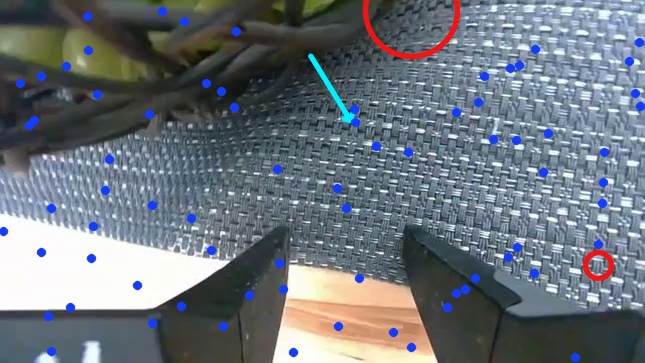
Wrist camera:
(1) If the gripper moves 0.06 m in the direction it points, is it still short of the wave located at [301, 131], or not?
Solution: no
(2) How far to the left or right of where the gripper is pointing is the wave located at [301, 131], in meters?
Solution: left 0.018 m
